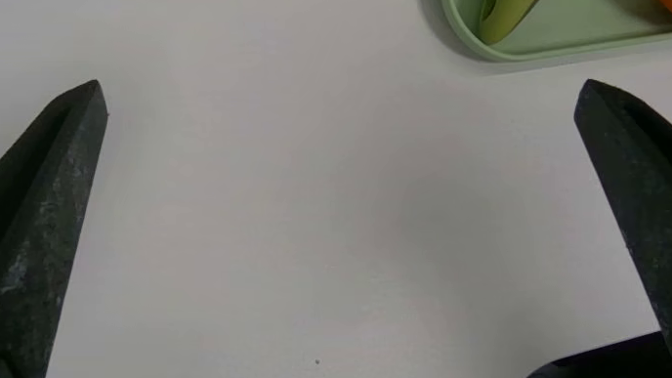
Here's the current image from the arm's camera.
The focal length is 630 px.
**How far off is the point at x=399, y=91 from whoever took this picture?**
11.8 inches

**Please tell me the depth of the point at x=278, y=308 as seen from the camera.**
11.0 inches

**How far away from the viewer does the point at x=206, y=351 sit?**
10.7 inches

